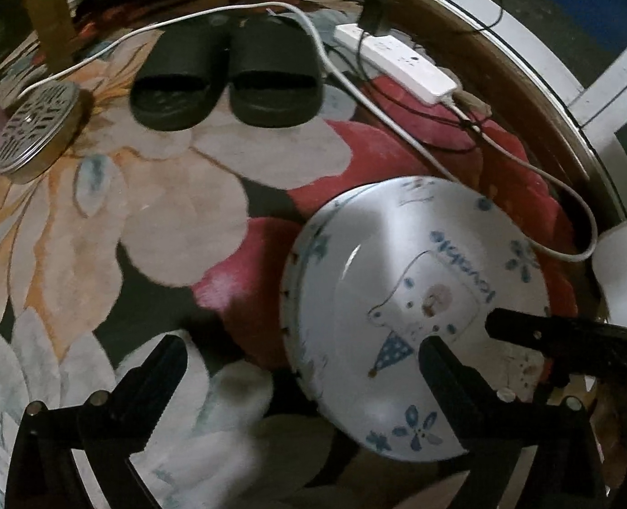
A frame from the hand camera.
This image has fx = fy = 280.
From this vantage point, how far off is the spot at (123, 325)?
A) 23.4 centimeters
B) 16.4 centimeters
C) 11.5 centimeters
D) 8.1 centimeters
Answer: B) 16.4 centimeters
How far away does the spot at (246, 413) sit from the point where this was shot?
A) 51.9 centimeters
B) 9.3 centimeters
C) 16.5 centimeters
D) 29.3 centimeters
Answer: C) 16.5 centimeters
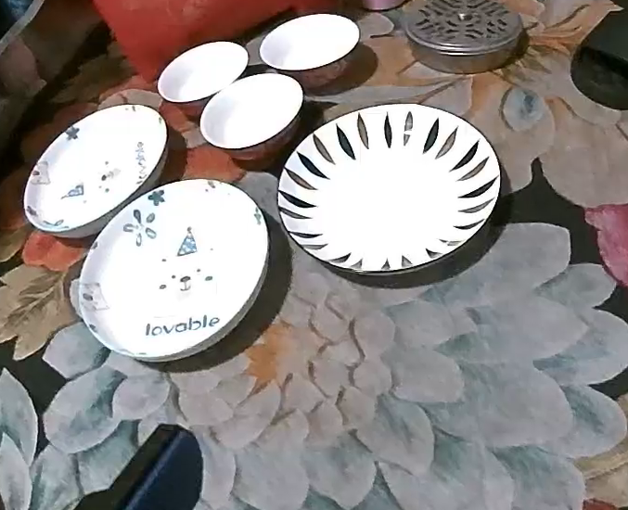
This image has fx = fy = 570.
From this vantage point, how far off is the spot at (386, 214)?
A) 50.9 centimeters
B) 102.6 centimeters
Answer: A) 50.9 centimeters
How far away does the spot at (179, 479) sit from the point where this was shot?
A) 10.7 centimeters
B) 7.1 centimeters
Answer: A) 10.7 centimeters
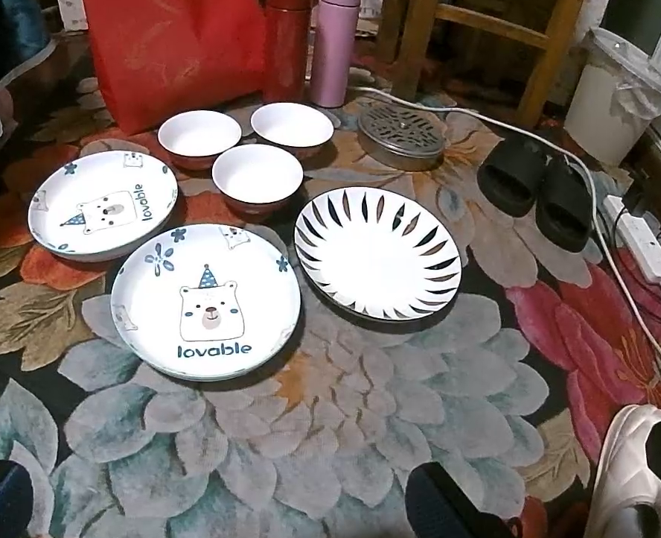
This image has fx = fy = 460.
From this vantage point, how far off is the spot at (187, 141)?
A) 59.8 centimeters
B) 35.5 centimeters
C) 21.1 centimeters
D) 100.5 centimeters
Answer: A) 59.8 centimeters
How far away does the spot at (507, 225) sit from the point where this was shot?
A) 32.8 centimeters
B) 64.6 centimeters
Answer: B) 64.6 centimeters
